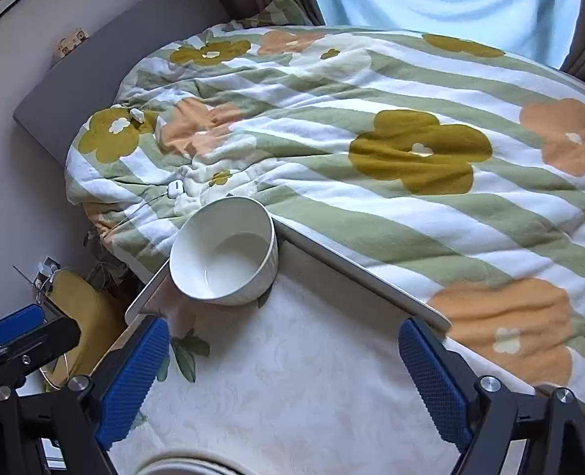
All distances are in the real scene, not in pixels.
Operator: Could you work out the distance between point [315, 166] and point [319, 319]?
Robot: roughly 381 mm
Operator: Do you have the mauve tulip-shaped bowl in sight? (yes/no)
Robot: no
